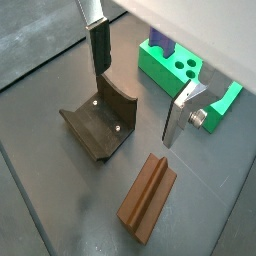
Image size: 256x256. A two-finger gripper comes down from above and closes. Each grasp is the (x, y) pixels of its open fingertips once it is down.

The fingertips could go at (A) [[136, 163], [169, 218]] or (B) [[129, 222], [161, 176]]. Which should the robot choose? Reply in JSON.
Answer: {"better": "A", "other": "too_narrow"}

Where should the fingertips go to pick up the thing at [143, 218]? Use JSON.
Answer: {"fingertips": [[129, 179], [167, 216]]}

